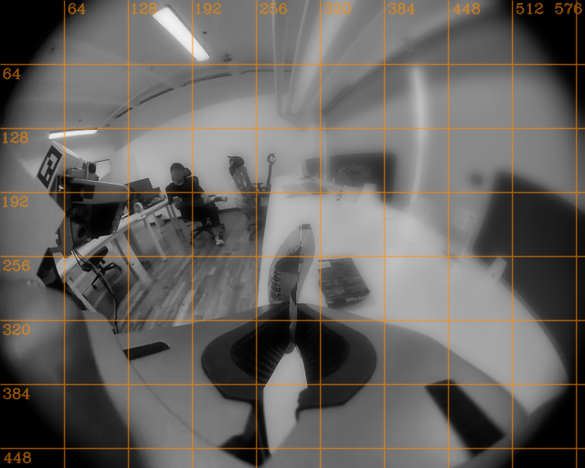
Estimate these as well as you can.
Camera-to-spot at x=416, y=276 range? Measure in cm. 23
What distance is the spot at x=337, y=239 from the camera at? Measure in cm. 38
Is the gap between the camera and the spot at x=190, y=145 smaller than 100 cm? no
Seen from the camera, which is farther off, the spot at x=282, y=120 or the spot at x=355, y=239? spot at x=282, y=120
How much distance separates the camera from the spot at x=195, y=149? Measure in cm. 242
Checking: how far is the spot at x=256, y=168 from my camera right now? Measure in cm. 282
